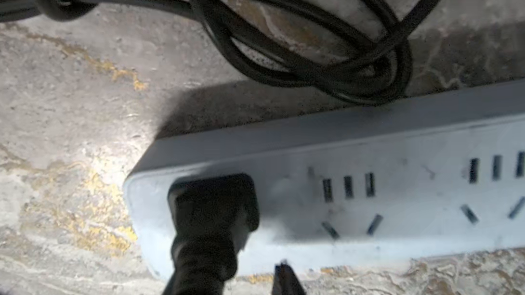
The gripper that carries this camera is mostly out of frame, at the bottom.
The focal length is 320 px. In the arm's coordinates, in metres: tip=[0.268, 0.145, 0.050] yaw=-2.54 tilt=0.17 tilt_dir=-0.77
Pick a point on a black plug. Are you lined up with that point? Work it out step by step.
Black plug: at (213, 213)
Where the gripper would land: (240, 242)
Gap right in the image ≈ -0.008 m
Gap up in the image ≈ 0.019 m
Image right, in the arm's axes = (cos(yaw), sin(yaw)) = (cos(-2.54), sin(-2.54)) = (-0.824, -0.566)
Image up, in the arm's axes = (-sin(yaw), cos(yaw)) = (0.566, -0.824)
Move = gap right × image right + gap up × image up = -0.008 × (-0.824, -0.566) + 0.019 × (0.566, -0.824) = (0.017, -0.011) m
New position = tip + move = (0.268, 0.145) + (0.017, -0.011) = (0.285, 0.134) m
Distance to move = √(0.017² + (-0.011)²) = 0.02025 m
Lined up (within 0.02 m)? 0.02025 ≥ 0.02, so no
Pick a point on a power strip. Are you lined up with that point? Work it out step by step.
Power strip: at (488, 189)
Where the gripper would land: (240, 242)
Gap right in the image ≈ 0.077 m
Gap up in the image ≈ 0.022 m
Image right, in the arm's axes = (cos(yaw), sin(yaw)) = (cos(-2.54), sin(-2.54)) = (-0.824, -0.566)
Image up, in the arm's axes = (-sin(yaw), cos(yaw)) = (0.566, -0.824)
Move = gap right × image right + gap up × image up = 0.077 × (-0.824, -0.566) + 0.022 × (0.566, -0.824) = (-0.051, -0.062) m
New position = tip + move = (0.268, 0.145) + (-0.051, -0.062) = (0.217, 0.083) m
Distance to move = √((-0.051)² + (-0.062)²) = 0.080 m
Lined up (within 0.02 m)? 0.080 ≥ 0.02, so no
